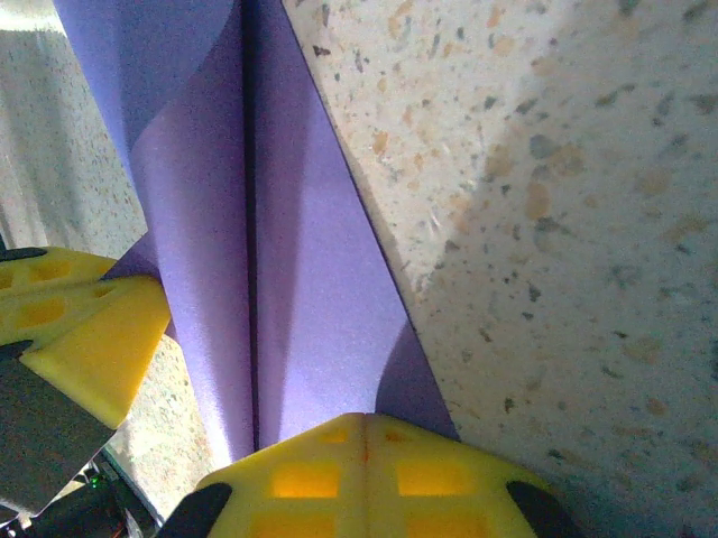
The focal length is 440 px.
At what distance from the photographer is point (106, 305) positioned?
114 millimetres

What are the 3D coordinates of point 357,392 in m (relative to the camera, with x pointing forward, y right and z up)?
(0.091, -0.001, -0.025)

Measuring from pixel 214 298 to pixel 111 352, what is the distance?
0.039m

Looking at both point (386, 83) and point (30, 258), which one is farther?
point (30, 258)

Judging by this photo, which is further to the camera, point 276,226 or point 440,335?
point 276,226

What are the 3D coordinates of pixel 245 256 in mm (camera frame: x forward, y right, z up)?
(100, -26, 4)

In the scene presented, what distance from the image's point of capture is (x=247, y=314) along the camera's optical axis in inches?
4.31

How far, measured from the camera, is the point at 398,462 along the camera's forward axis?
0.229ft

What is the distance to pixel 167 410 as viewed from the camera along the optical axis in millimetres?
211

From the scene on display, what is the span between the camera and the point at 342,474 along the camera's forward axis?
0.217ft

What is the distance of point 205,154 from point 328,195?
0.024 meters

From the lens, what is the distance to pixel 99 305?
11.4 centimetres

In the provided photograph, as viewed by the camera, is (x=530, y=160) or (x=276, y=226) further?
(x=276, y=226)

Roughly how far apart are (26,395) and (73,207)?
0.517 ft

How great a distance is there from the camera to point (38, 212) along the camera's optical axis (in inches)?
12.05

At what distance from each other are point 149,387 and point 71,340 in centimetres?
13.1

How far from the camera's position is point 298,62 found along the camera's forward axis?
0.248 feet

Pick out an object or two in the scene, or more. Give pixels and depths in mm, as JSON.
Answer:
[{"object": "paper", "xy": [303, 280], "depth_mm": 93}]
